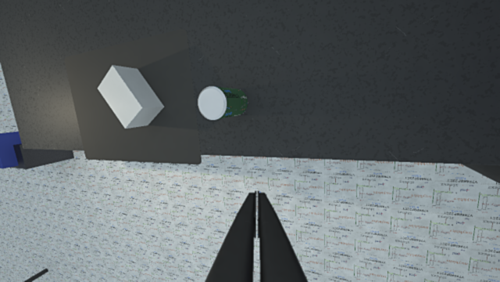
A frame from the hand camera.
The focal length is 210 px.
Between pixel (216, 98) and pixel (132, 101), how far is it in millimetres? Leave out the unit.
281
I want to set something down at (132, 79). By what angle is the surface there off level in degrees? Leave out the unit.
90
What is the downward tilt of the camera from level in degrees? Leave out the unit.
66
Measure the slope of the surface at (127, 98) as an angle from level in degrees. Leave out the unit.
0
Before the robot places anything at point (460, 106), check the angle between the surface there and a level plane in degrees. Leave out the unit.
0
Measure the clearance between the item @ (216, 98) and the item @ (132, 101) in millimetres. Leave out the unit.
199
